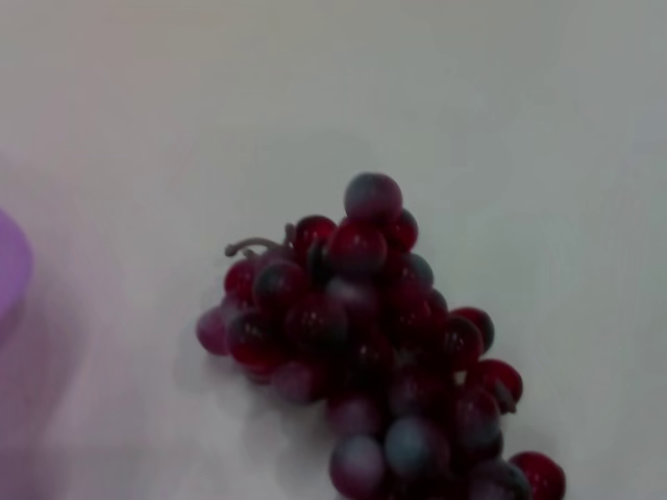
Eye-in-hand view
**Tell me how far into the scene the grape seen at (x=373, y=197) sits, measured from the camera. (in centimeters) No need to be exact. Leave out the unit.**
20

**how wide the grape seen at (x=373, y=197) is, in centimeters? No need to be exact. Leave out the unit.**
2

